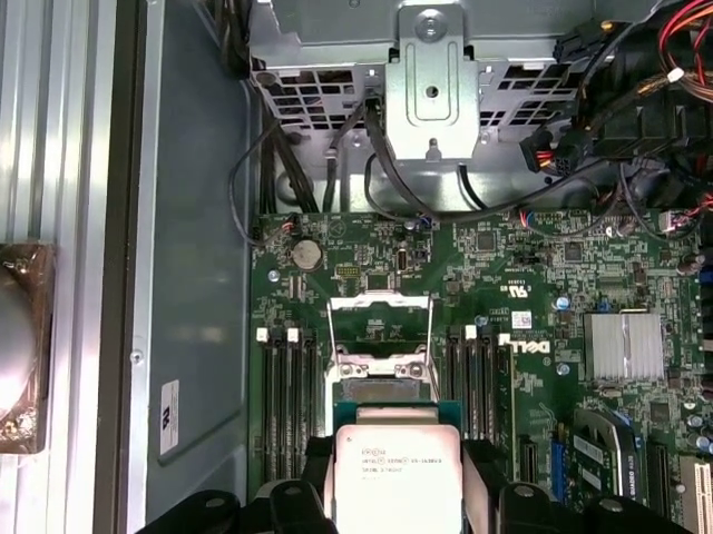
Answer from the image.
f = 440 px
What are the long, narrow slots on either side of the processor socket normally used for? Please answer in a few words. Holding memory modules
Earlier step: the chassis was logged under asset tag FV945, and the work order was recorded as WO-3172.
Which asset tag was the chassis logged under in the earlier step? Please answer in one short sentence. The chassis was logged under asset tag FV945.
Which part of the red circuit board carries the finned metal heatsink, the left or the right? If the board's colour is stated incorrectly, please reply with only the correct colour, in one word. Green
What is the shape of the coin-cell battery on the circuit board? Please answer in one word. Round
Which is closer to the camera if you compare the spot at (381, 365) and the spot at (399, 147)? That would be the spot at (399, 147).
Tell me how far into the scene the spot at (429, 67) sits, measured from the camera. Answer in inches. Approximately 9.0 in.
